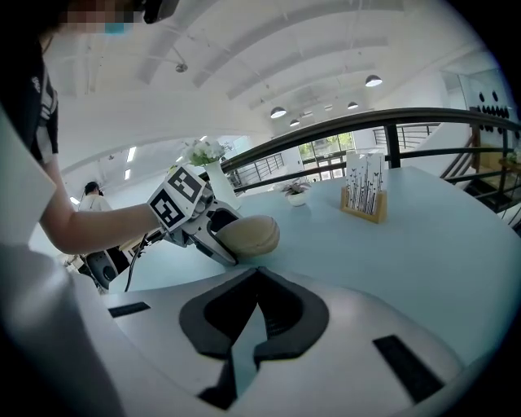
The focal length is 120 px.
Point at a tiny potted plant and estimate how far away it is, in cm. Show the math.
Position in the image: (295, 190)
Edges: (283, 188), (306, 196)
Span in pixels = √((306 - 283)² + (196 - 188)²) = 24 px
True span ≈ 7.5 cm
Depth = focal length · true span / span in pixels = 120 · 7.5 / 24 = 37.5 cm
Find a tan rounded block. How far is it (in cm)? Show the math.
Position in the image: (250, 236)
Edges: (244, 217), (252, 256)
Span in pixels = √((252 - 244)² + (256 - 217)²) = 40 px
True span ≈ 6.4 cm
Depth = focal length · true span / span in pixels = 120 · 6.4 / 40 = 19.2 cm
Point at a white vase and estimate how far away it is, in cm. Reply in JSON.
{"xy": [223, 191], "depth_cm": 52.5}
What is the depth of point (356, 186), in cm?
23.6
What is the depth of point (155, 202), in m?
0.158
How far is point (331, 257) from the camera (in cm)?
16.9
